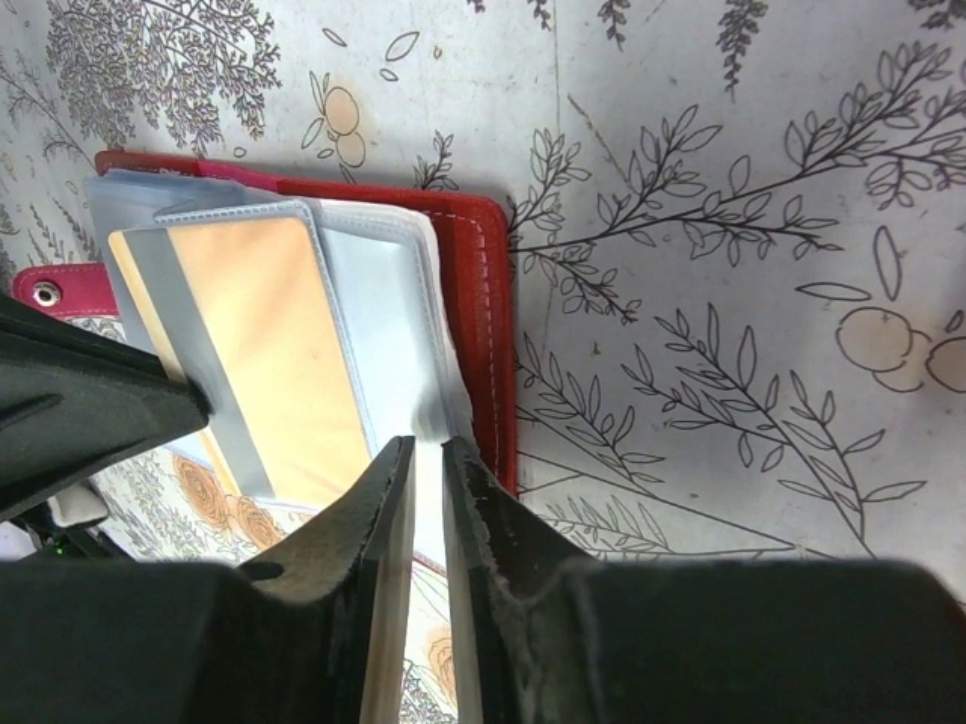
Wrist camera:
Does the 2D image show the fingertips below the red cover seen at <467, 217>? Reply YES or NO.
YES
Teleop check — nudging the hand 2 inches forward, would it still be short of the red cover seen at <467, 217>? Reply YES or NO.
NO
